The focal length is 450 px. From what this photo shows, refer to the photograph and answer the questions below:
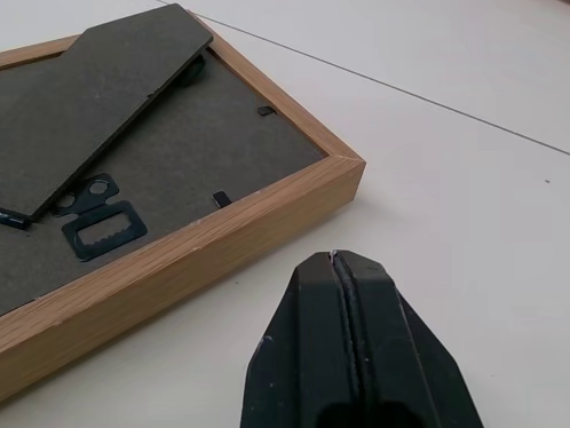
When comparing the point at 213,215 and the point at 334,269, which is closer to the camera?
the point at 334,269

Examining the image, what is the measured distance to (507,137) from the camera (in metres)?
0.236

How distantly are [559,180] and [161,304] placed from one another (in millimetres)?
198

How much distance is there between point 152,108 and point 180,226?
2.33 inches

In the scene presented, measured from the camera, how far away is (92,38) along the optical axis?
187mm

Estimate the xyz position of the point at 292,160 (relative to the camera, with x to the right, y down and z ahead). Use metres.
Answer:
(0.003, -0.020, 0.169)

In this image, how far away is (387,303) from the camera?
0.071 metres

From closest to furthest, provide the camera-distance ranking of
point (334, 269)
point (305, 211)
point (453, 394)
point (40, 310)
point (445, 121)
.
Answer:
1. point (453, 394)
2. point (334, 269)
3. point (40, 310)
4. point (305, 211)
5. point (445, 121)

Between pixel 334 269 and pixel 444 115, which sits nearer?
pixel 334 269

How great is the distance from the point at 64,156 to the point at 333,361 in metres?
0.123

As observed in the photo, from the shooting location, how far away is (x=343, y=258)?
9.1cm

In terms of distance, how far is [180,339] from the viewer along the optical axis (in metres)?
0.147

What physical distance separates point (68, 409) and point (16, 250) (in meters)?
0.048

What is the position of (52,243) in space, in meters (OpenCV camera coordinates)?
(-0.068, 0.009, 0.130)

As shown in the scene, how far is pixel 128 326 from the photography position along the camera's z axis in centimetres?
13.5

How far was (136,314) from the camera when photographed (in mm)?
134

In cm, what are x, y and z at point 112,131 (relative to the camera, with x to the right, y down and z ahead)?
(-5.9, -2.9, 15.6)

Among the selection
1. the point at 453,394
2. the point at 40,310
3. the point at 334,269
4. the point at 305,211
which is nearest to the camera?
the point at 453,394

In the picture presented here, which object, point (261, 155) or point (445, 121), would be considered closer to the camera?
point (261, 155)

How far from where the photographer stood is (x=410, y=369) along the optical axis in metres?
0.061

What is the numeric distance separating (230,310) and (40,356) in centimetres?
6.0

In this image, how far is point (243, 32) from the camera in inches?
10.58

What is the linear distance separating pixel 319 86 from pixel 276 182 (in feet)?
0.350
